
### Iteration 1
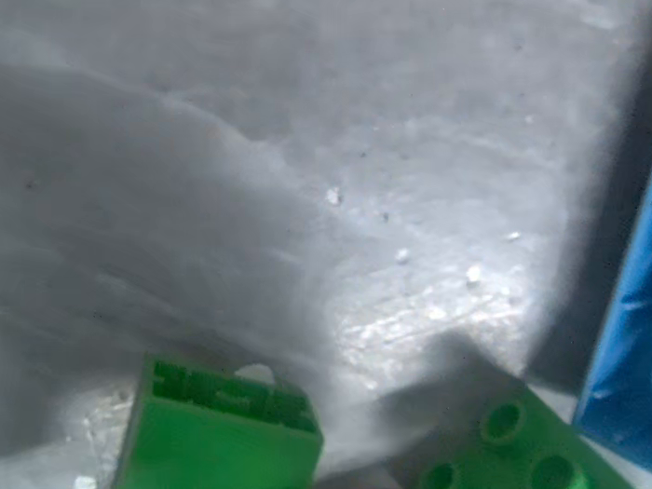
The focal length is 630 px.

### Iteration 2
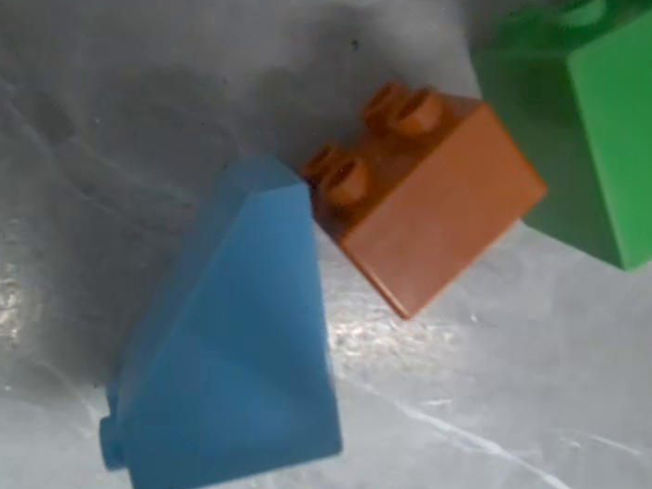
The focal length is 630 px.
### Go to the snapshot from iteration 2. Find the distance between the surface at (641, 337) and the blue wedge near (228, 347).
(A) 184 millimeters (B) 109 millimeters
B

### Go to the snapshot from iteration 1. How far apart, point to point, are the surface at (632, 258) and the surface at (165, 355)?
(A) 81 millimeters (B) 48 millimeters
A

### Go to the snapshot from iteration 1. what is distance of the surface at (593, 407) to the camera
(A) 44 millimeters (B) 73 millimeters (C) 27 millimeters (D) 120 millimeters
D

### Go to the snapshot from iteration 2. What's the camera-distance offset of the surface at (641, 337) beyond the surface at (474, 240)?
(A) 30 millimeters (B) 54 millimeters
B

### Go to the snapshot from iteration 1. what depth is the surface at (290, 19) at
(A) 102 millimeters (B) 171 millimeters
A

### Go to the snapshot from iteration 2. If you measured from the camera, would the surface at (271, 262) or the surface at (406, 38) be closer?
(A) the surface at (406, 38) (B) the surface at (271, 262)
B

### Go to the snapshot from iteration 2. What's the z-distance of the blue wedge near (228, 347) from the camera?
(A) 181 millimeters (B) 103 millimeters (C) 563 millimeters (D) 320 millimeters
B

